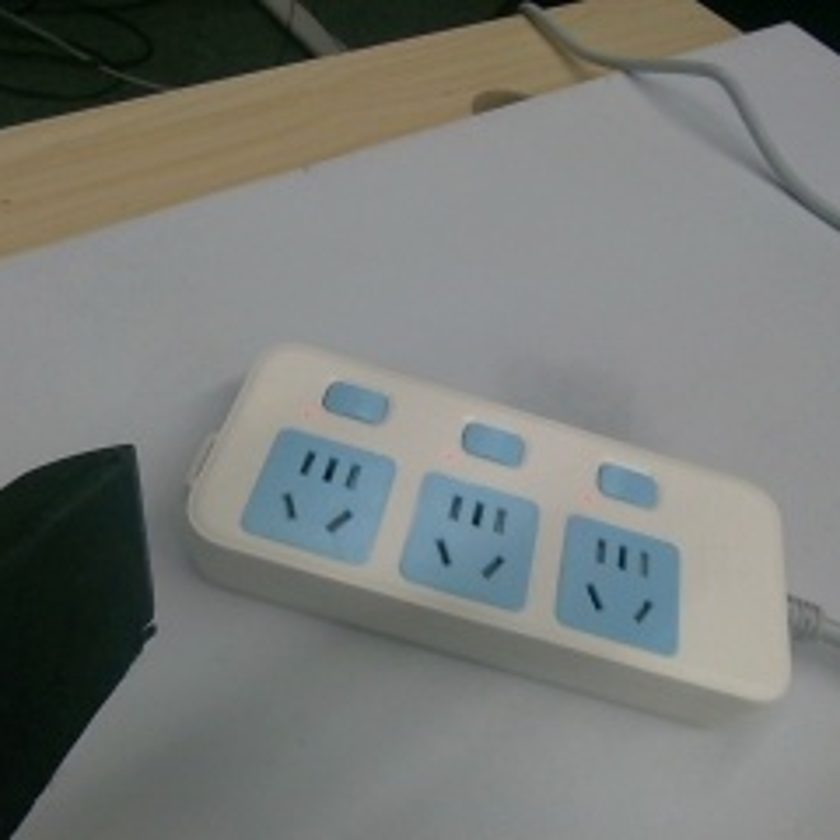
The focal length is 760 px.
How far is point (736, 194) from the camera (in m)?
0.382
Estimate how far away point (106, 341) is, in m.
0.252
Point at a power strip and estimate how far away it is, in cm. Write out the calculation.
Location: (414, 512)
Endpoints: (203, 448), (784, 619)
Size in the image = sqrt((784 - 203)**2 + (619 - 448)**2) = 606 px
Actual size ~ 16.8 cm
Distance from the camera = focal length * actual size / size in the image = 760 * 16.8 / 606 = 21.1 cm
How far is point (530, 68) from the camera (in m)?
0.446
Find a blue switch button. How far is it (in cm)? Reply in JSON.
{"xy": [624, 484], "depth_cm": 22.7}
